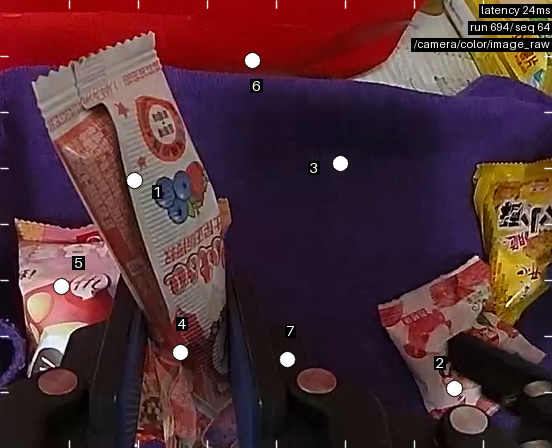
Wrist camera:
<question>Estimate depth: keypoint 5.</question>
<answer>13.9 cm</answer>
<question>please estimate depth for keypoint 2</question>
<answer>21.1 cm</answer>
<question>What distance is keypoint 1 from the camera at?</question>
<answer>8.6 cm</answer>
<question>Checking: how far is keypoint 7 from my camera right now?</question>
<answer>9.2 cm</answer>
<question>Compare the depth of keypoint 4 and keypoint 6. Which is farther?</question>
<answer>Keypoint 6</answer>
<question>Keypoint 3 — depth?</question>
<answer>24.5 cm</answer>
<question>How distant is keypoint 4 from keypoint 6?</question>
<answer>16.9 cm</answer>
